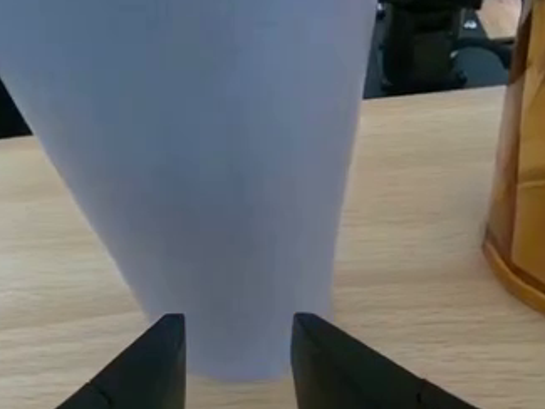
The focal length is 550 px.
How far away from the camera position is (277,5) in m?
0.080

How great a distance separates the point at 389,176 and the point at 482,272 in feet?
0.169

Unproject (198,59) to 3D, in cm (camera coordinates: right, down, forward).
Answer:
(-1.1, -2.2, 8.2)

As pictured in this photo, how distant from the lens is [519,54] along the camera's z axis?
0.144 metres

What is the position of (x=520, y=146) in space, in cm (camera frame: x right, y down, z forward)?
(6.3, -1.5, 15.2)

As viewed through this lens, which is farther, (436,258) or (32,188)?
(32,188)

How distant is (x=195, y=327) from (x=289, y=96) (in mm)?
73

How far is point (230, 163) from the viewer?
0.099m

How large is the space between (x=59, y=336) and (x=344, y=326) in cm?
9.5

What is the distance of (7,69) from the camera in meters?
0.090

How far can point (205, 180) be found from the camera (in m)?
0.101

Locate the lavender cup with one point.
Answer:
[185,123]

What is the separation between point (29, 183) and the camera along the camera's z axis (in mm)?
233

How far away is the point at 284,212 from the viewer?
0.372ft

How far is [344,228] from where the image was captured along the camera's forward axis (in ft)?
0.656

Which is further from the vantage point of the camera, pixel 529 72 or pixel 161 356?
pixel 529 72

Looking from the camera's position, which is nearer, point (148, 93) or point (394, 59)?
point (148, 93)
